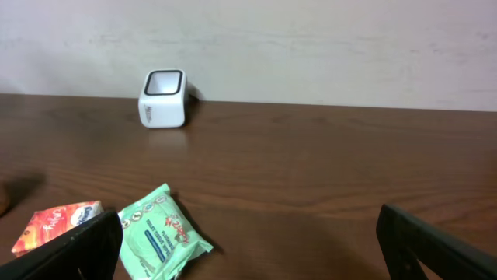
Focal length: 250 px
Could you work out how far sideways the hand must move to line up with the orange packet, in cm? Positive means right. -> -20.7
Does the TCP fall short of the orange packet after 9 centimetres along its heading? -> yes
